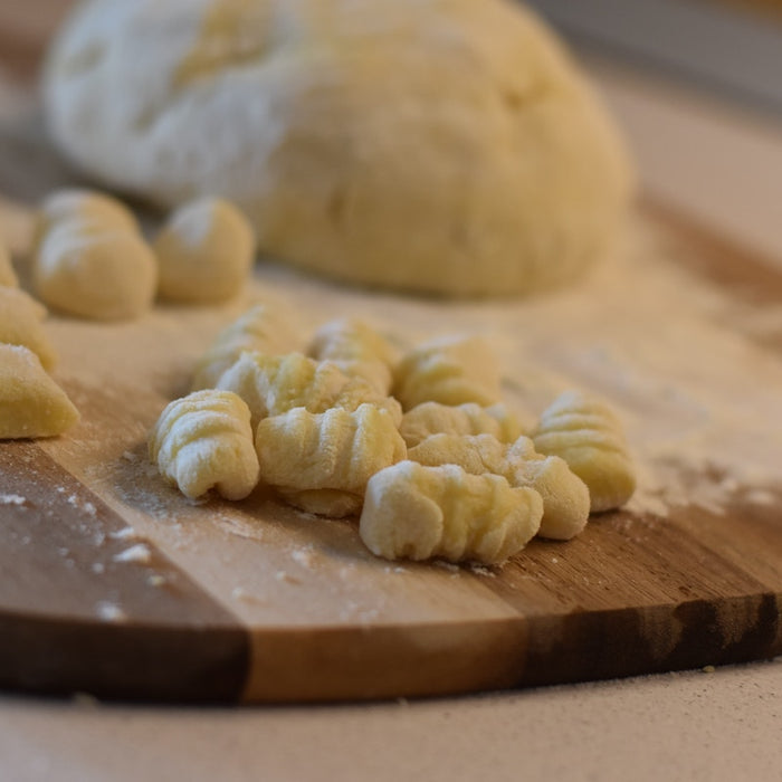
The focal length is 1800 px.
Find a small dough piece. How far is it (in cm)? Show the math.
Pixel: (297, 387)
Endpoints: (221, 375), (398, 402)
Apparent span = sqrt((398 - 221)^2 + (402 - 375)^2) = 179 px
Real span: about 3.2 cm
Distance from the camera = focal length * real span / apparent span = 1800 * 3.2 / 179 = 32.2 cm
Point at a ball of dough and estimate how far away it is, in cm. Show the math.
Pixel: (95, 272)
Endpoints: (37, 257), (155, 286)
Apparent span = sqrt((155 - 37)^2 + (286 - 257)^2) = 122 px
Real span: about 2.5 cm
Distance from the camera = focal length * real span / apparent span = 1800 * 2.5 / 122 = 36.9 cm
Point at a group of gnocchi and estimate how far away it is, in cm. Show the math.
Pixel: (390, 441)
Endpoints: (169, 404), (631, 488)
Apparent span = sqrt((631 - 169)^2 + (488 - 404)^2) = 470 px
Real span: about 8.2 cm
Distance from the camera = focal length * real span / apparent span = 1800 * 8.2 / 470 = 31.4 cm
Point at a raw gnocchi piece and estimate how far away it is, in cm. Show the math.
Pixel: (446, 514)
Endpoints: (363, 509), (540, 518)
Apparent span = sqrt((540 - 363)^2 + (518 - 509)^2) = 177 px
Real span: about 2.9 cm
Distance from the camera = focal length * real span / apparent span = 1800 * 2.9 / 177 = 29.5 cm
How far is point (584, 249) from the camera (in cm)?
46.3
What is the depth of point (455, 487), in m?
0.298
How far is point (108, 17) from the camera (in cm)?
46.9
